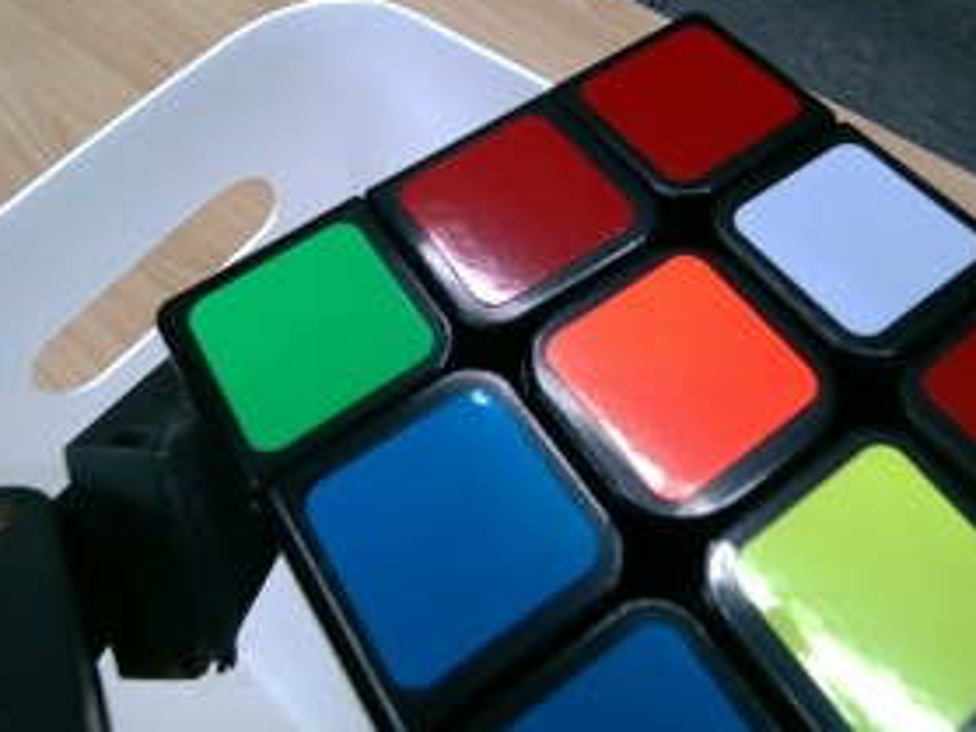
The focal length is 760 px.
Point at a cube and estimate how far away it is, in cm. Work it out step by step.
Position in the image: (680, 373)
Edge pixels: (614, 293), (754, 480)
Size in the image = sqrt((754 - 614)**2 + (480 - 293)**2) = 234 px
Physical size ~ 2.1 cm
Depth = focal length * physical size / size in the image = 760 * 2.1 / 234 = 6.8 cm
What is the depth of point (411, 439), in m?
0.067
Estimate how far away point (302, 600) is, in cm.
26.8
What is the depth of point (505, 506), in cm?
6.4
